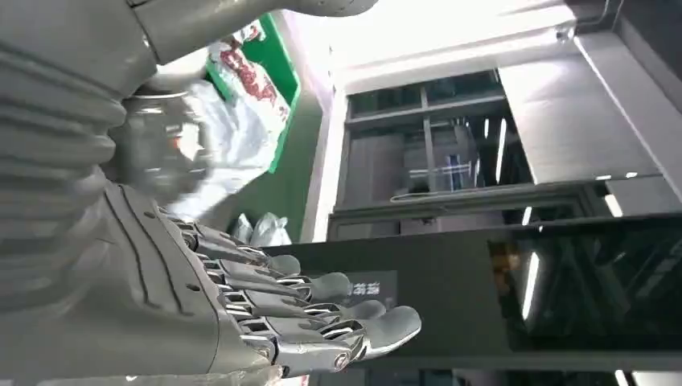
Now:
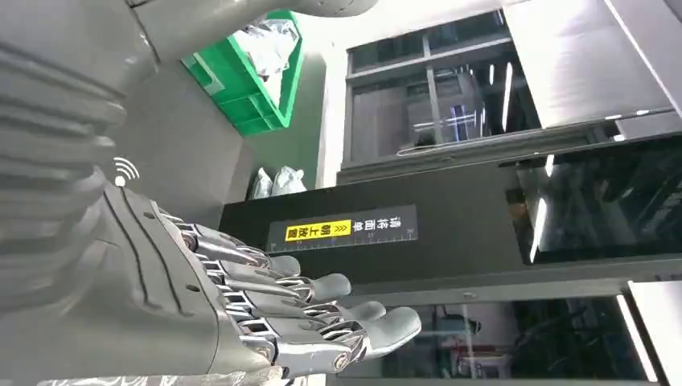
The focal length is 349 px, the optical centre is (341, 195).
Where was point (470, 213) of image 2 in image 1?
[453, 284]
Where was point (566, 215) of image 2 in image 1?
[555, 292]
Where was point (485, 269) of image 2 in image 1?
[466, 350]
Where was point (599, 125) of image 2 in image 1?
[590, 185]
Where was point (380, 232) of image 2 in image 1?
[356, 298]
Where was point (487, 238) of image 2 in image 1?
[470, 314]
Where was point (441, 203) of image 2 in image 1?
[423, 269]
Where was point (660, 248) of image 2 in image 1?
[658, 341]
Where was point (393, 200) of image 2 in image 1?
[373, 263]
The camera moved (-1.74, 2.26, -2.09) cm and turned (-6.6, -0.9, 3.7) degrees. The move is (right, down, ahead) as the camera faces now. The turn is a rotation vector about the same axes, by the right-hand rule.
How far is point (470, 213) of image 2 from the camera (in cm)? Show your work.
Same point in image 1: (453, 284)
Lens distortion: small
With the camera's turn undone = (453, 284) rotated by (6.6, 0.9, -3.7) degrees = (461, 235)
Disparity in y = 235 - 213 = 22 px
Pixels from centre = 235 - 195 = 40 px
Depth = (focal length * move down - pixels from centre * move ahead) / disparity = (349 * 2.26 - 40 * (-2.09)) / 22 = (788.74 - (-83.6)) / 22 = 872.34 / 22 = 39.7 cm
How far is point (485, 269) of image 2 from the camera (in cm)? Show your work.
Same point in image 1: (466, 350)
Lens distortion: small
With the camera's turn undone = (466, 350) rotated by (6.6, 0.9, -3.7) degrees = (475, 297)
Disparity in y = 297 - 269 = 28 px
Pixels from centre = 297 - 195 = 102 px
Depth = (focal length * move down - pixels from centre * move ahead) / disparity = (349 * 2.26 - 102 * (-2.09)) / 28 = (788.74 - (-213.18)) / 28 = 1001.92 / 28 = 35.8 cm
